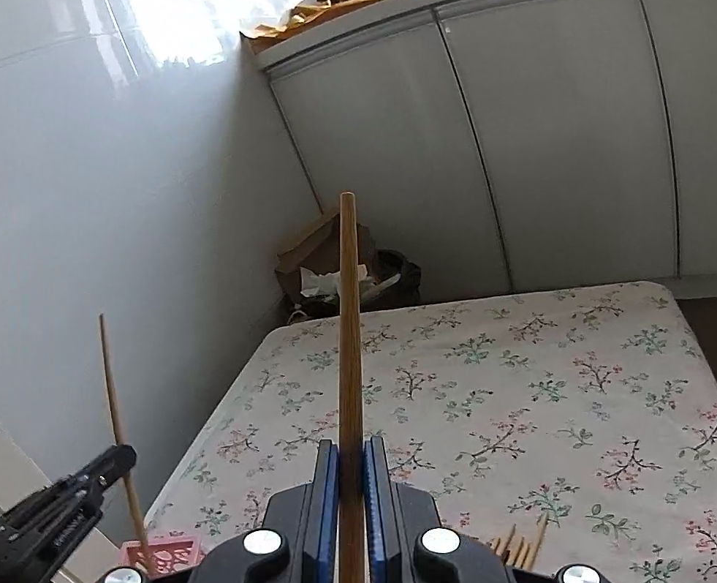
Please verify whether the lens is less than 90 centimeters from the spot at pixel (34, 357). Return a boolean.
True
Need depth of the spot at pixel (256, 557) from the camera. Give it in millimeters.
67
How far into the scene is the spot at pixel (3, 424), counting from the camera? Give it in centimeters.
38.1
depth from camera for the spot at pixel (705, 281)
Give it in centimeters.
79.5
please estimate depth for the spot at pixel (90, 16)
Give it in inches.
20.6
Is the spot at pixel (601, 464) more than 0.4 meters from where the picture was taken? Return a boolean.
False
